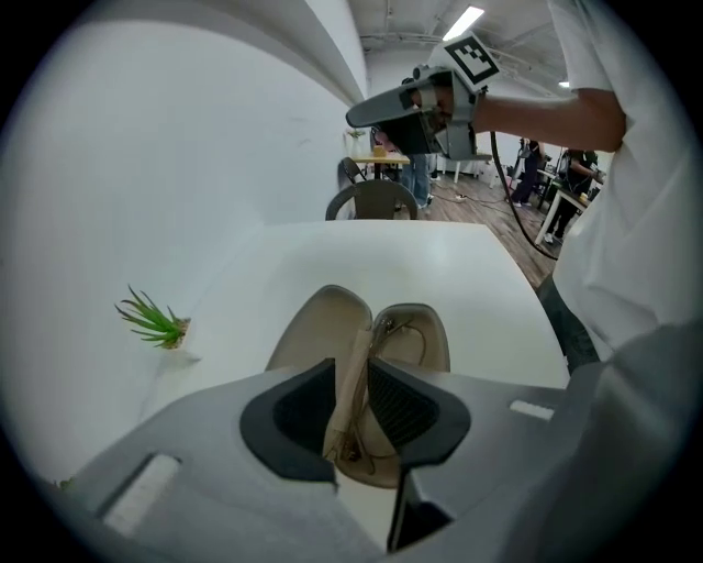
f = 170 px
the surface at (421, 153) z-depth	0.198 m
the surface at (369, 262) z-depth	0.287 m
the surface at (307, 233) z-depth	0.376 m
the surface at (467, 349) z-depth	0.170 m
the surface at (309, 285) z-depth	0.264 m
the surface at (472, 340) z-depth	0.175 m
